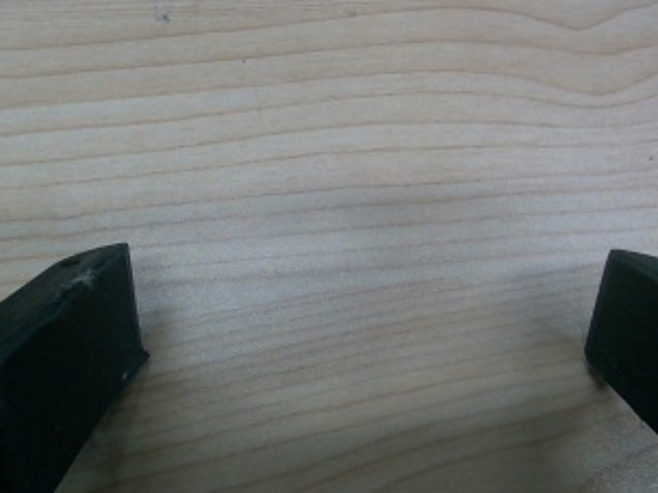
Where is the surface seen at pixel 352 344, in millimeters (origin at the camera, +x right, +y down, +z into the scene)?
(5, 21, 102)

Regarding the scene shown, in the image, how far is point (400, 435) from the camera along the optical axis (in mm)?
94

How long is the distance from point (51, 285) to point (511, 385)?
0.088 meters

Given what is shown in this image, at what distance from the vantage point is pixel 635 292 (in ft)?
0.252

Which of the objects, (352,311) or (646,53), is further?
(646,53)

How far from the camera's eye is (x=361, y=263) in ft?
0.358

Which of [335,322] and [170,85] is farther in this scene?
[170,85]

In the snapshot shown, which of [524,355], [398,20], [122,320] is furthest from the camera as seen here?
[398,20]

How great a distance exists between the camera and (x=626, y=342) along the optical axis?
0.080 metres

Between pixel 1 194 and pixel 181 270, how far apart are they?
0.052 meters

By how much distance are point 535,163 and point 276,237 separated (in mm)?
68

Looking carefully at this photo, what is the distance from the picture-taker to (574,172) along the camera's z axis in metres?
0.120

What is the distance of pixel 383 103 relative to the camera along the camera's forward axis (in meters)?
0.129

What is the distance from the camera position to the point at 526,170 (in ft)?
0.394

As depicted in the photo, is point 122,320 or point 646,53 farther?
point 646,53

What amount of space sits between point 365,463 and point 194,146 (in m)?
0.086

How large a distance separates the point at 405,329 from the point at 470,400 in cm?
2.0

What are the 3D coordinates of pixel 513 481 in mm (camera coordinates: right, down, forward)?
(36, 46, 91)

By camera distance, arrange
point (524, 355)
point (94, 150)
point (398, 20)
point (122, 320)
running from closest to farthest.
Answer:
1. point (122, 320)
2. point (524, 355)
3. point (94, 150)
4. point (398, 20)

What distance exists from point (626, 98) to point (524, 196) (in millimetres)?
45

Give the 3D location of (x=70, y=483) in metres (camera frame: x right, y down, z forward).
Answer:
(-0.050, 0.046, 0.089)

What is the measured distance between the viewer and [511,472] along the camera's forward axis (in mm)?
92

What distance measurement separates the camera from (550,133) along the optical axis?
12.5cm
